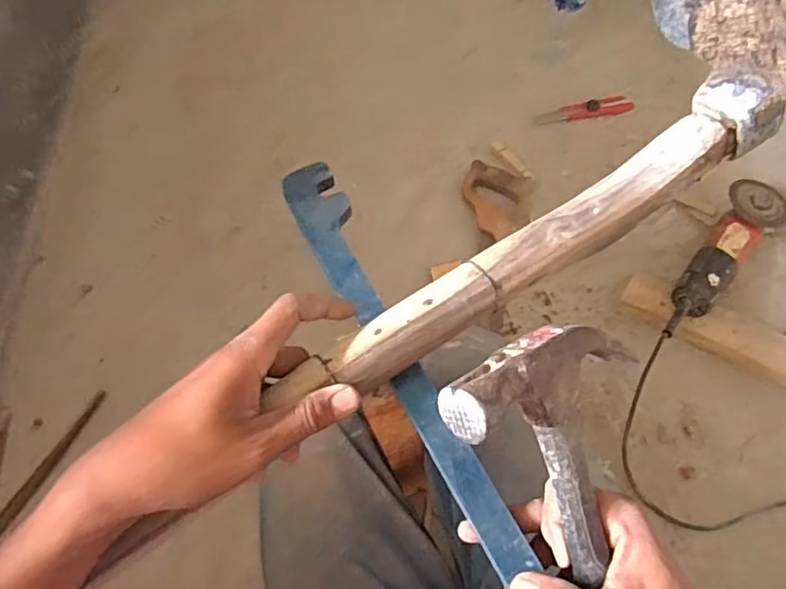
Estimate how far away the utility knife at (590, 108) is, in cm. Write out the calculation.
Opposite edges: (536, 117), (634, 103)
Real size across the line of sight: about 17.9 cm
Size in the image = sqrt((634 - 536)^2 + (117 - 103)^2) = 99 px
Focal length: about 600 px
Distance = focal length * real size / size in the image = 600 * 17.9 / 99 = 108.5 cm
